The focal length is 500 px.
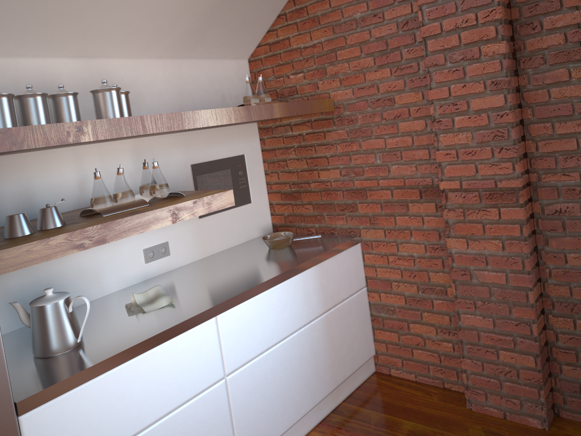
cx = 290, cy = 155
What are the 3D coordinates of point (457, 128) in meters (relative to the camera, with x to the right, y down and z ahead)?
(0.81, -0.13, 2.42)

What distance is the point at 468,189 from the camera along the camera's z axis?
2.44 m

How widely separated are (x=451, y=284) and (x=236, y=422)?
1312 millimetres

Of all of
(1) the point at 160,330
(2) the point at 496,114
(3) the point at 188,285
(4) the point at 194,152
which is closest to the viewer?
(1) the point at 160,330

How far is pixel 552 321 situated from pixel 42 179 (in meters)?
2.51

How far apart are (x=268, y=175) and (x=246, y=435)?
165 cm

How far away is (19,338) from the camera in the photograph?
2.09m

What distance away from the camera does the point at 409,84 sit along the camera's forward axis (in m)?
2.69

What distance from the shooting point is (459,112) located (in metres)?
2.41

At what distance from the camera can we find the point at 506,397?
246 centimetres

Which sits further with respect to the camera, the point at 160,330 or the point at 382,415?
the point at 382,415

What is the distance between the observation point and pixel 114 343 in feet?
6.19

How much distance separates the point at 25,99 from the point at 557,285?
2456 mm

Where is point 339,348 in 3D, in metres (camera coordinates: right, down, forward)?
(0.28, 1.08, 2.81)

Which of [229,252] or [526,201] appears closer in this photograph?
[526,201]

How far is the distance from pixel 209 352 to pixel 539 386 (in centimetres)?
156

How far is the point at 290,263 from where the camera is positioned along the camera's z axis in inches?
103

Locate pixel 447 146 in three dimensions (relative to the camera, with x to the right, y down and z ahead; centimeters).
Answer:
(78, -4, 248)

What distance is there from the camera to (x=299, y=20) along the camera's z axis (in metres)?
3.12

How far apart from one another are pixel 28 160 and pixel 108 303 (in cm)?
77

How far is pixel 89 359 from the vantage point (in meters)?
1.78

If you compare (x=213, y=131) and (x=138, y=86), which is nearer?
(x=138, y=86)

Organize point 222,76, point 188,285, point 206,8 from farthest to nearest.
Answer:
point 222,76 → point 206,8 → point 188,285
